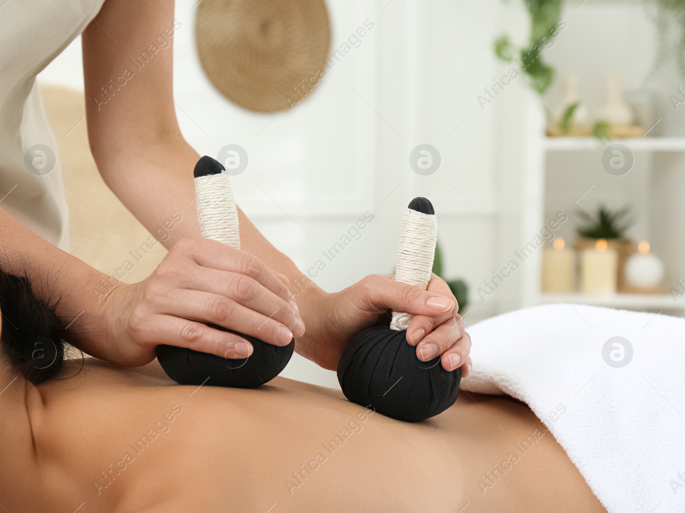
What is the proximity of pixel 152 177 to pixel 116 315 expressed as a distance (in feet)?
1.08

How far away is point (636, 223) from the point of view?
2497 mm

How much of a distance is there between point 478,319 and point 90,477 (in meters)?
2.42

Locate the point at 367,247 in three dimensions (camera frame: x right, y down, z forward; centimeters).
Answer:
(11, -4, 268)

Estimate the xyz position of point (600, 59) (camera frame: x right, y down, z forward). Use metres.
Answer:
(1.10, -0.84, 2.47)

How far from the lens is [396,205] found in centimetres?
266

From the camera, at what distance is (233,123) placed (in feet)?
8.30

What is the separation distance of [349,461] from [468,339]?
0.21 metres

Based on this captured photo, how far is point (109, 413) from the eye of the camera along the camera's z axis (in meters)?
0.55

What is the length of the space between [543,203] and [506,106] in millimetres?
452

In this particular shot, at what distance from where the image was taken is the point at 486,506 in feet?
1.90

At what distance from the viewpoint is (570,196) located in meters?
2.52

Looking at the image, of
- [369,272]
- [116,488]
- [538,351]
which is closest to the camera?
[116,488]

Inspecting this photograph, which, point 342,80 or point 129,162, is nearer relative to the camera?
point 129,162

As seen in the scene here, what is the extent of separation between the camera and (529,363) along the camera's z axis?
749mm

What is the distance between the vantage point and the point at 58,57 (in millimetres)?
2211

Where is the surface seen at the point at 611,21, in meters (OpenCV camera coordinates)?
(1.13, -0.99, 2.44)

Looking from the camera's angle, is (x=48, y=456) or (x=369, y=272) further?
(x=369, y=272)

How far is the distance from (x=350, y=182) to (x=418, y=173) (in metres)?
0.31

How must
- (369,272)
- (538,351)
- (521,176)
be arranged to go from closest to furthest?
(538,351)
(521,176)
(369,272)

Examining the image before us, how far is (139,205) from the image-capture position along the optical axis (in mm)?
859

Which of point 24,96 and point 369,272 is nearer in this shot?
point 24,96

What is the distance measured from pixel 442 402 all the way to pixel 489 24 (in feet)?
7.73
